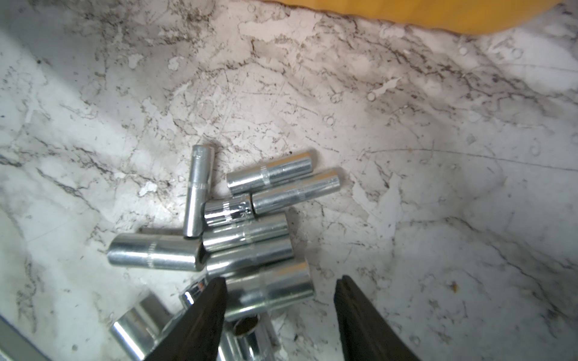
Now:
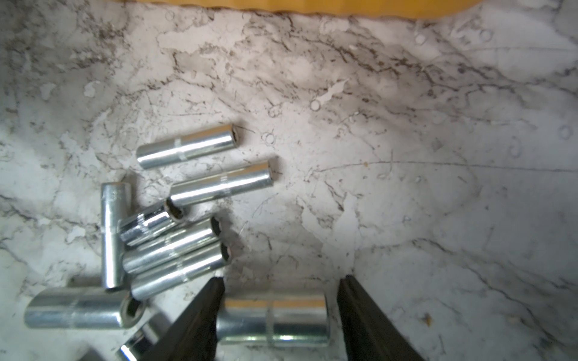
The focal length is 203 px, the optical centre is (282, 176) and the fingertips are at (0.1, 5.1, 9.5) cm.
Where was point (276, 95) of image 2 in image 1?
[338, 84]
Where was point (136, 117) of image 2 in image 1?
[213, 91]
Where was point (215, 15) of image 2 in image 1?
[291, 12]
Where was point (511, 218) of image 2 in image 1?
[529, 206]
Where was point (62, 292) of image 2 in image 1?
[139, 237]
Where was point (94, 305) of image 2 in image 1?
[171, 249]
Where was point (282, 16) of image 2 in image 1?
[349, 19]
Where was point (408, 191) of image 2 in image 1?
[445, 176]
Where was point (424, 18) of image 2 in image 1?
[467, 34]
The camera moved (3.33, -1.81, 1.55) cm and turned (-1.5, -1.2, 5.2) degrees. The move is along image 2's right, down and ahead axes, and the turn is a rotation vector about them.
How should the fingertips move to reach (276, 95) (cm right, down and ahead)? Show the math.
Match in image 1: (338, 84)
Lens distortion: small
Corrected for the turn = (338, 84) rotated by (1.5, 1.2, -5.2) degrees = (334, 72)
Parallax in x = 334 - 276 = 58 px
Pixels from centre = 334 - 282 = 52 px
Depth = (focal length * move right - pixels from centre * move ahead) / parallax = (203 * 3.33 - 52 * 1.55) / 58 = (675.99 - 80.6) / 58 = 595.39 / 58 = 10.3 cm
Right of the camera ~ -0.3 cm
Down from the camera ~ -3.8 cm
From the fingertips = (right, down, depth) - fingertips = (-0.3, -3.8, 10.3) - (0.1, 5.1, 9.5) = (-0.4, -8.9, 0.8) cm
If I closed now, would that point be between the fingertips? no
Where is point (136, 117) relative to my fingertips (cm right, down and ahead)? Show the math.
Match in image 1: (213, 91)
Lens distortion: small
Corrected for the turn = (213, 91) rotated by (1.5, 1.2, -5.2) degrees = (209, 92)
Parallax in x = 209 - 136 = 73 px
Pixels from centre = 209 - 282 = -73 px
Depth = (focal length * move right - pixels from centre * move ahead) / parallax = (203 * 3.33 - (-73) * 1.55) / 73 = (675.99 - (-113.15)) / 73 = 789.14 / 73 = 10.8 cm
Right of the camera ~ -7.8 cm
Down from the camera ~ -2.9 cm
From the fingertips = (right, down, depth) - fingertips = (-7.8, -2.9, 10.8) - (0.1, 5.1, 9.5) = (-7.9, -8.0, 1.3) cm
If I closed now, would that point be between the fingertips? no
